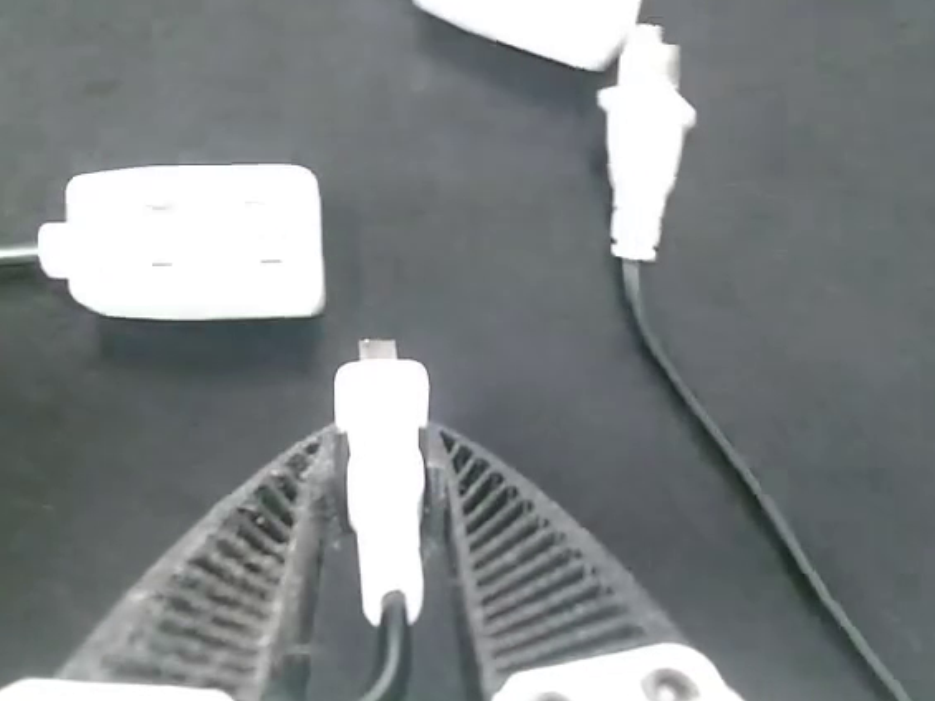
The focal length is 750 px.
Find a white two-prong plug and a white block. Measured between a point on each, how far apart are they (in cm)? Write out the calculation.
White two-prong plug: pixel (381, 460), depth ≈ 12.3 cm
White block: pixel (535, 7), depth ≈ 17.8 cm
Gap across the image ≈ 10.4 cm
Depth gap = 17.8 - 12.3 = 5.5 cm
Straight-line distance = √(gap across the image² + depth gap²) = √(10.4² + 5.5²) = 11.8 cm
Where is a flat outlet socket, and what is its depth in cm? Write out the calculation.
Pixel: (187, 242)
Edges: (38, 247), (321, 240)
Span in the image = √((321 - 38)² + (247 - 240)²) = 283 px
Real span ≈ 5.9 cm
Distance from the camera = focal length × real span / span in the image = 750 × 5.9 / 283 = 15.6 cm
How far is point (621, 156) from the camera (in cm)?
17.6
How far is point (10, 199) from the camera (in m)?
0.173
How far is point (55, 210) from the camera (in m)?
0.174
